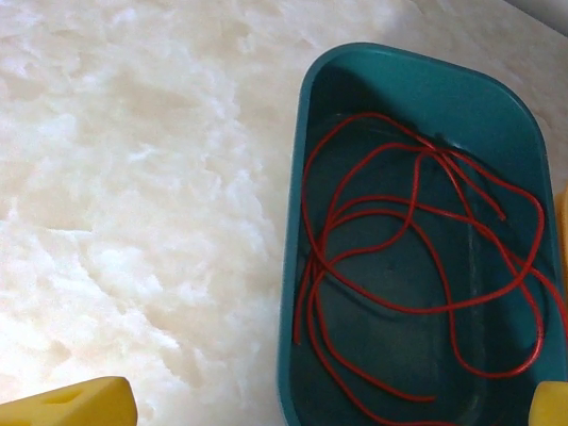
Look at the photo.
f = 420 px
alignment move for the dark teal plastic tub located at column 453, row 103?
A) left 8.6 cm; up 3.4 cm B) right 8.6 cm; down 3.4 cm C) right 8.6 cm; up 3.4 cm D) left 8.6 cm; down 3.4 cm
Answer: C
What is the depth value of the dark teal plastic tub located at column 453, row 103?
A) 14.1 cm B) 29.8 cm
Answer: B
